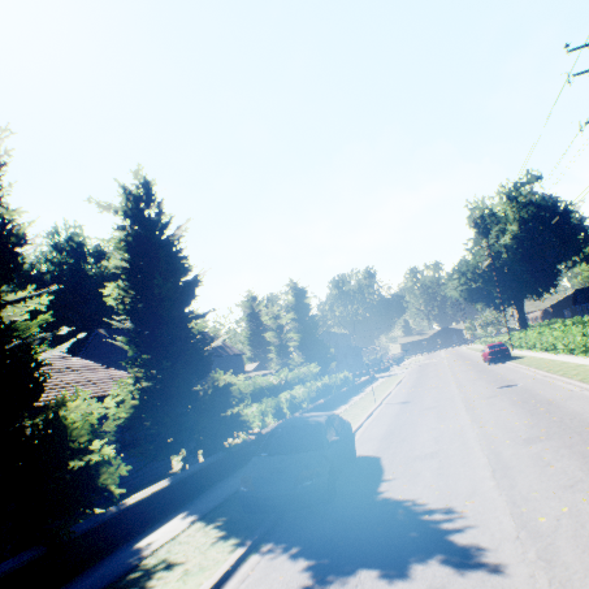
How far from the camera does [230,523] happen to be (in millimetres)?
8309

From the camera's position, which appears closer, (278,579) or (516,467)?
(278,579)

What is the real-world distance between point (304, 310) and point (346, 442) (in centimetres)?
4968

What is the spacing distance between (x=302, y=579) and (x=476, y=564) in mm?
2415

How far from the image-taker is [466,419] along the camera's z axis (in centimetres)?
1345

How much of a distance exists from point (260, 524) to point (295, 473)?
116 centimetres

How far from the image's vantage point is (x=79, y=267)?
61.4 m

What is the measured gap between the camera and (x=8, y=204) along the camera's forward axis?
10.7 meters

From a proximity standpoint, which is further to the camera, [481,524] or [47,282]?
[47,282]

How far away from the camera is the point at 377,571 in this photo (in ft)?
16.9

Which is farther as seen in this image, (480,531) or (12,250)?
(12,250)

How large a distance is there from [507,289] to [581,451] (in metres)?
57.9

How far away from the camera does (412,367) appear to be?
5473 cm

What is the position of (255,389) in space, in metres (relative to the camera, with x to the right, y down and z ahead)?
(-2.78, 7.23, 30.90)

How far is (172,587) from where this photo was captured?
6059 millimetres

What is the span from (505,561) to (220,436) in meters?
11.6

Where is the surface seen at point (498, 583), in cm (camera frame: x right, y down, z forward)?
(235, 333, 419)

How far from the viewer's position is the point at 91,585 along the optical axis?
6.91 meters

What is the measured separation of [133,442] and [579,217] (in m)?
69.4

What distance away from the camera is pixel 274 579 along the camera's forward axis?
569cm

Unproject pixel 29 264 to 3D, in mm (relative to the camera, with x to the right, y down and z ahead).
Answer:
(-33178, -3193, 58158)

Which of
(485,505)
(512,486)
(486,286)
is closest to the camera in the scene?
(485,505)

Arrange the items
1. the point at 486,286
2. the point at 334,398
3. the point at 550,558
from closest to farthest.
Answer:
the point at 550,558 < the point at 334,398 < the point at 486,286
